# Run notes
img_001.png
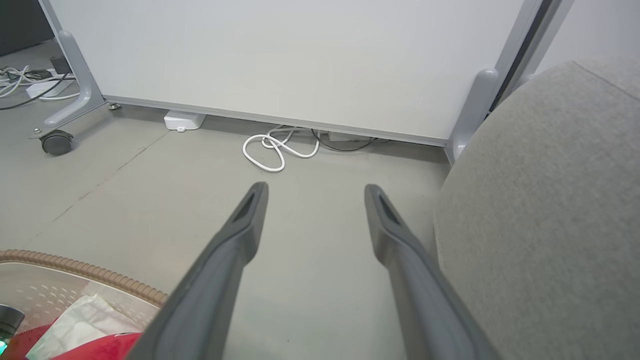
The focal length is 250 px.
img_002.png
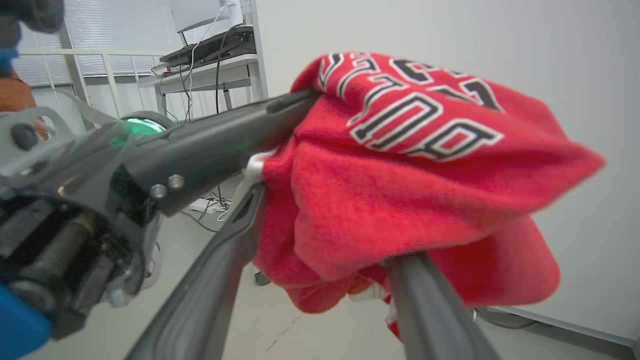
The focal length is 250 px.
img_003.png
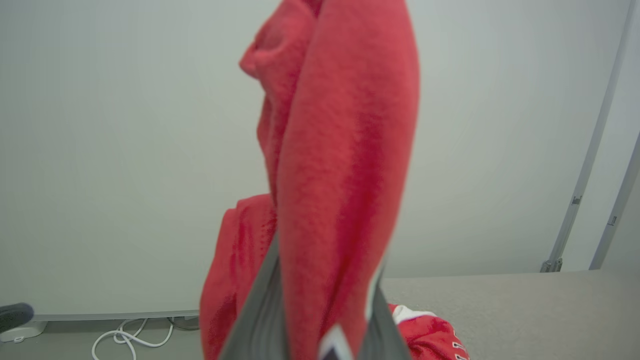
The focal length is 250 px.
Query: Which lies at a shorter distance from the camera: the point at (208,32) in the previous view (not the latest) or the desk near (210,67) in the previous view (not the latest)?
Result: The desk near (210,67) in the previous view (not the latest)
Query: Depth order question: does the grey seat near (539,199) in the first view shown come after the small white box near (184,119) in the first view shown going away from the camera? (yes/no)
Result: No
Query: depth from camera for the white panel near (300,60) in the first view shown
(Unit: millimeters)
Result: Around 507 millimeters
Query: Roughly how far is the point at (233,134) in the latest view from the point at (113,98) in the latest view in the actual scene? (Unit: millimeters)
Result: Around 261 millimeters
